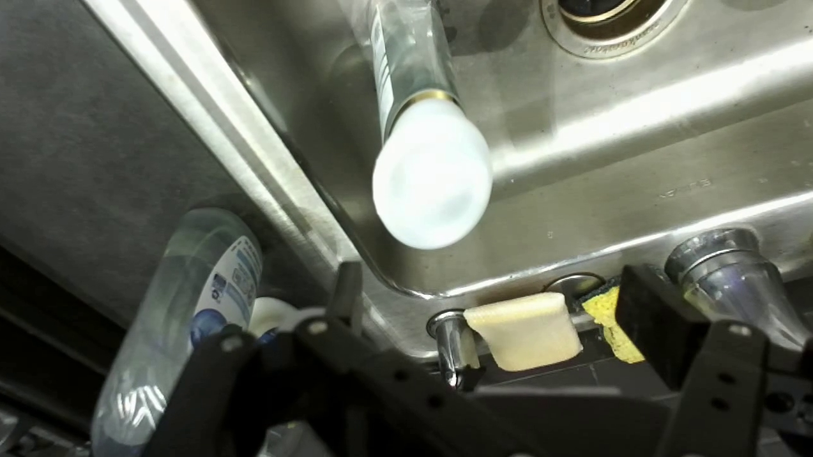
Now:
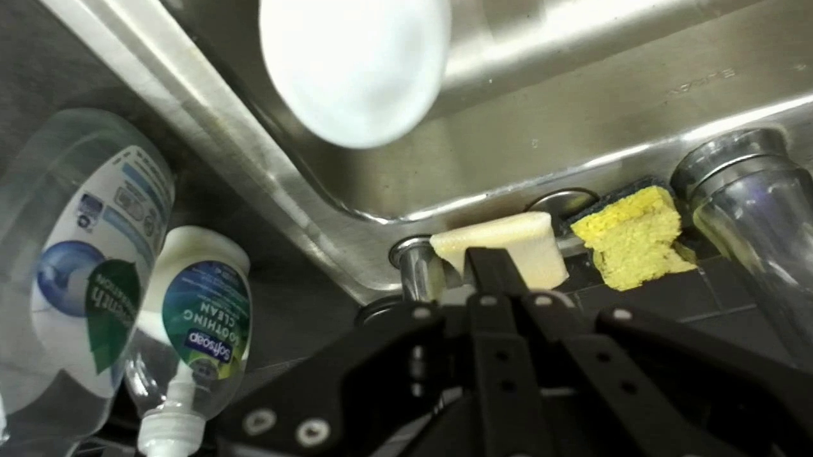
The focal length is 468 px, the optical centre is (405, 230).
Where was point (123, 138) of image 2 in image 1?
[235, 230]
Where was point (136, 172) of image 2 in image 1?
[244, 256]
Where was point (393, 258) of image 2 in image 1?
[430, 329]
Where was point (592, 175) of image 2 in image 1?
[599, 262]
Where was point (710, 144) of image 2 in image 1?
[694, 239]
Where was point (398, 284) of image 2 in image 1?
[435, 352]
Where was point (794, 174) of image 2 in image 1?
[762, 267]
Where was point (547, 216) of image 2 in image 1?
[561, 296]
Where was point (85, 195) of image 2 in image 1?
[216, 275]
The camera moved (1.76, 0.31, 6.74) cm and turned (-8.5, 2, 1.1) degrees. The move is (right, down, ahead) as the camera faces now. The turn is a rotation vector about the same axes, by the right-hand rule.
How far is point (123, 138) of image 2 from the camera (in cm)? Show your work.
In image 1: (235, 230)
Lens distortion: small
With the camera's turn undone = (235, 230) rotated by (8.5, -2, -1.1) degrees = (214, 163)
Shift in x = 214 − 123 = 91 px
Pixels from centre = 214 − 405 = -191 px
Depth = (focal length × move right − pixels from centre × move ahead) / shift = (468 × 1.76 − (-191) × 6.74) / 91 = (823.68 − (-1287.34)) / 91 = 2111.02 / 91 = 23.2 cm
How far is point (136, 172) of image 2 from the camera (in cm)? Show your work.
In image 1: (244, 256)
Lens distortion: small
With the camera's turn undone = (244, 256) rotated by (8.5, -2, -1.1) degrees = (225, 190)
Shift in x = 225 − 136 = 89 px
Pixels from centre = 225 − 405 = -180 px
Depth = (focal length × move right − pixels from centre × move ahead) / shift = (468 × 1.76 − (-180) × 6.74) / 89 = (823.68 − (-1213.2)) / 89 = 2036.88 / 89 = 22.9 cm
